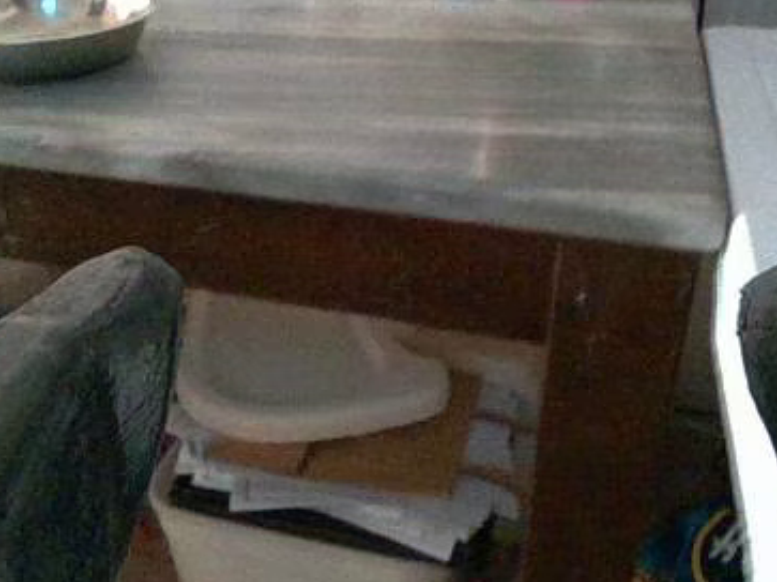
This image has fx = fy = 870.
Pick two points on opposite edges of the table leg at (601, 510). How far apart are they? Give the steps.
Actual size ≈ 6.0 cm
Endpoints: (533, 499), (651, 519)
Size in the image = √((651 − 533)² + (519 − 499)²) = 120 px
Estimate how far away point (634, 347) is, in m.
0.390
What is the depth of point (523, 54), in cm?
52.3
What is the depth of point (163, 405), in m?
0.093
